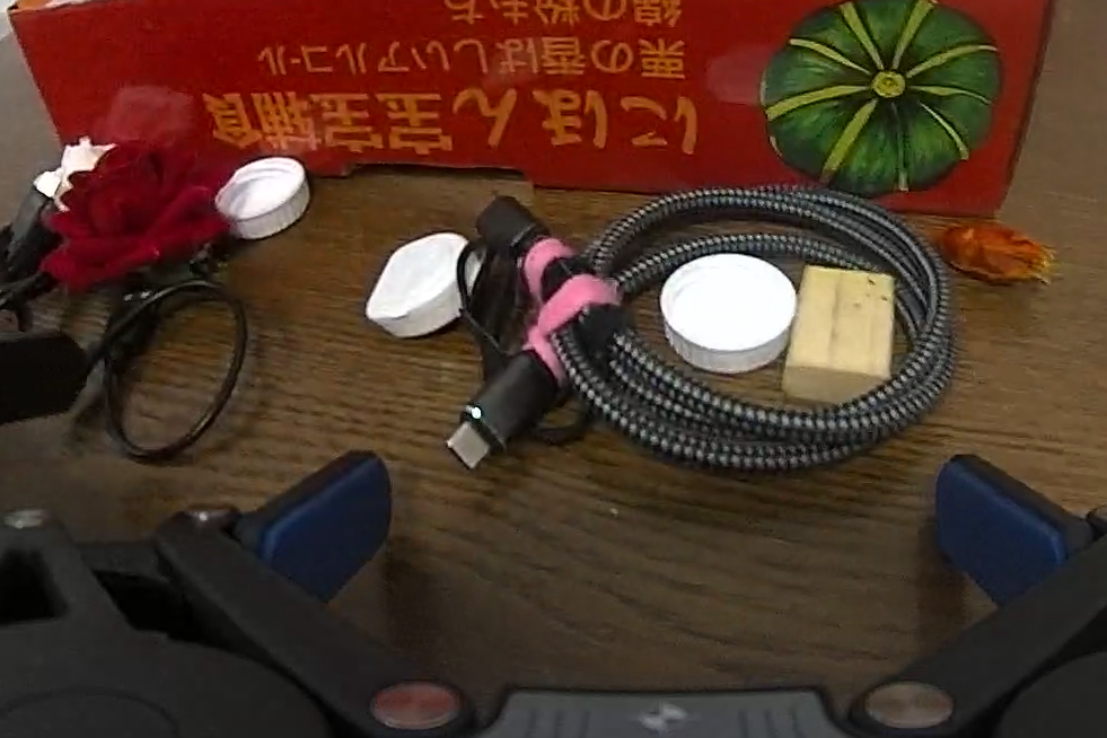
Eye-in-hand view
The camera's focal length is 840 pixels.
If the image is rotated 180 degrees, which side of the white lid located at (x=730, y=309) does the red rose located at (x=141, y=207) end up on: left or right?
Answer:
right
If the robot turned its wrist camera as little as possible so that the white lid located at (x=730, y=309) just slipped out of view, would it turn left or right?
Answer:
left
When passing the red rose located at (x=141, y=207) over to the yellow block located at (x=843, y=330), does the object travel leftward in the photo?
Answer:
no
Zoomed in at the top of this image and scrolling down, which of the red rose located at (x=141, y=207) or the yellow block located at (x=843, y=330) comes into view first?
Answer:
the red rose
Moving sideways at a steady speed, the yellow block located at (x=843, y=330) would exit the picture quickest by heading which way, left or right?
Answer:
right
